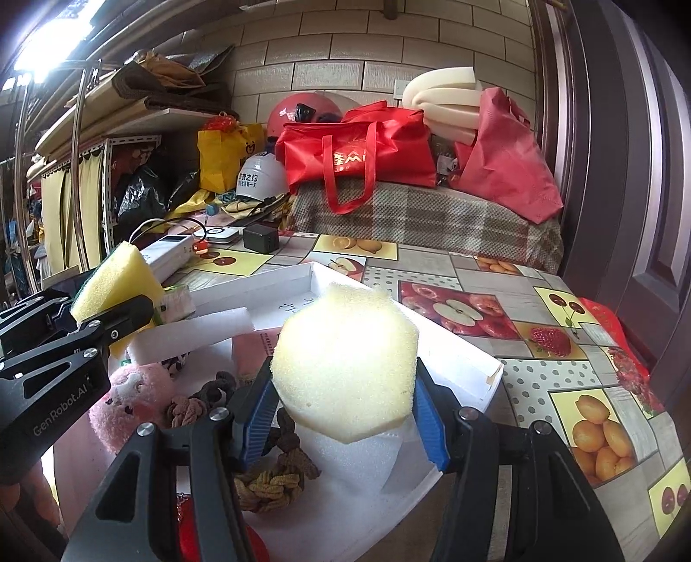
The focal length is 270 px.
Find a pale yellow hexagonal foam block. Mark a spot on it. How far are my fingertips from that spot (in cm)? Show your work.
Where the fingertips would meet: pixel (344, 367), depth ≈ 12.9 cm
Pale yellow hexagonal foam block: pixel (347, 359), depth ≈ 10.5 cm
Forward = object depth - fingertip depth = 10.5 - 12.9 = -2.4 cm
Right of the fingertips ≈ 0.1 cm
Down from the fingertips ≈ -1.0 cm
Straight-line distance = √(forward² + right² + down²) = √((-2.4)² + 0.1² + (-1.0)²) = 2.6 cm
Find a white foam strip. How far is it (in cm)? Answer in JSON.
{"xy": [189, 335], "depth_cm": 15.4}
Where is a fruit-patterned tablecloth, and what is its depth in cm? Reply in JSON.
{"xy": [539, 328], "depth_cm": 29.7}
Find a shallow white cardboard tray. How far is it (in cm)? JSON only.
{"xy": [467, 354], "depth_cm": 19.5}
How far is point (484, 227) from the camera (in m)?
0.562
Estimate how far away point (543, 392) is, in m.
0.198
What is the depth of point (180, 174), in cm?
77.6
